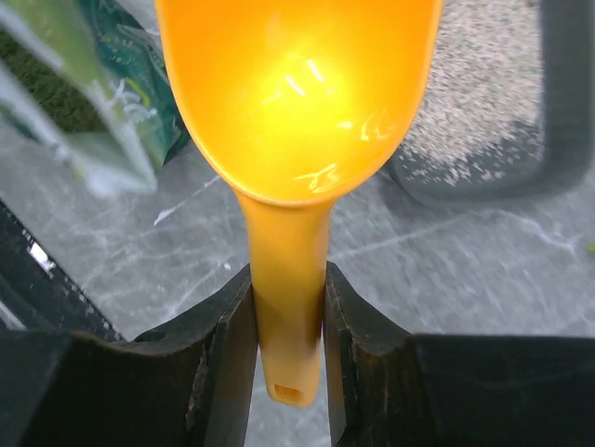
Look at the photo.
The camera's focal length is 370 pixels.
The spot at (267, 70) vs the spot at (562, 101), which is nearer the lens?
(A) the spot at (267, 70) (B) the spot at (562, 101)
A
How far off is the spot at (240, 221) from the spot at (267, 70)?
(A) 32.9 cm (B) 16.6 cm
A
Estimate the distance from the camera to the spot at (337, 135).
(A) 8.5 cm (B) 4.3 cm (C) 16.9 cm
A
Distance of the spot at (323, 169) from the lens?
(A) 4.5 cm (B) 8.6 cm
B
